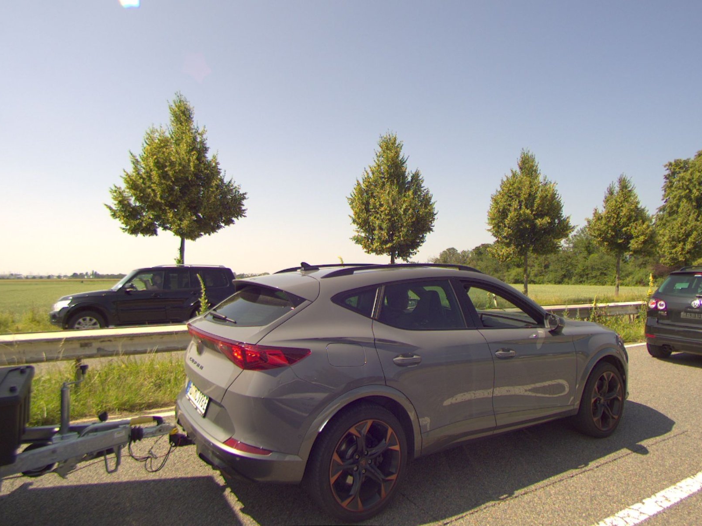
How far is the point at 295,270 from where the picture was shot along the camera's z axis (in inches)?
126

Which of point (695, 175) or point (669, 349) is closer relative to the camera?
point (669, 349)

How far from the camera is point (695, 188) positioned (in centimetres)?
4987

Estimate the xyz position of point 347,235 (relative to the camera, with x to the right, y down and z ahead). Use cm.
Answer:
(-26, -158, 2566)

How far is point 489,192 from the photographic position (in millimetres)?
33612

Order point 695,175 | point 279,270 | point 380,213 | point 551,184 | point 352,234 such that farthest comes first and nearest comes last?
1. point 695,175
2. point 551,184
3. point 352,234
4. point 380,213
5. point 279,270

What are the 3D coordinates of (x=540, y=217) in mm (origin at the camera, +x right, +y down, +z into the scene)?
(13134, -3032, 30408)

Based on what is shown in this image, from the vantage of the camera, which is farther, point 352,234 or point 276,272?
point 352,234

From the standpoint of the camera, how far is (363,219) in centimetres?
2490

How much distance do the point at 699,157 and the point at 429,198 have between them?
43632 mm

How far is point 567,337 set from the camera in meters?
3.83

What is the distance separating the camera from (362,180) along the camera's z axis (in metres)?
25.8

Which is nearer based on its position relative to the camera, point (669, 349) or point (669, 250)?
point (669, 349)

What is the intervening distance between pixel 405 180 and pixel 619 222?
22696mm

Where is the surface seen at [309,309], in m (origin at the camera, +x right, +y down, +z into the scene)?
(-0.26, 0.28, 2.70)

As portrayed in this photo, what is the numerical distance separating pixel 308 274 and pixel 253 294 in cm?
40

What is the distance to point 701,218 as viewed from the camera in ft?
162

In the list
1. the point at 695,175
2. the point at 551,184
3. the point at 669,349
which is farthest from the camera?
the point at 695,175

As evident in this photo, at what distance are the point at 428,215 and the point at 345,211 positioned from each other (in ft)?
16.2

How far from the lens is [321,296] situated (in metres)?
2.75

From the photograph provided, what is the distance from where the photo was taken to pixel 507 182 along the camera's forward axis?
3231cm

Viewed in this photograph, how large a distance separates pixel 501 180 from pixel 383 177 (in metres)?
11.6

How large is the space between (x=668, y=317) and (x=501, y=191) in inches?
1055
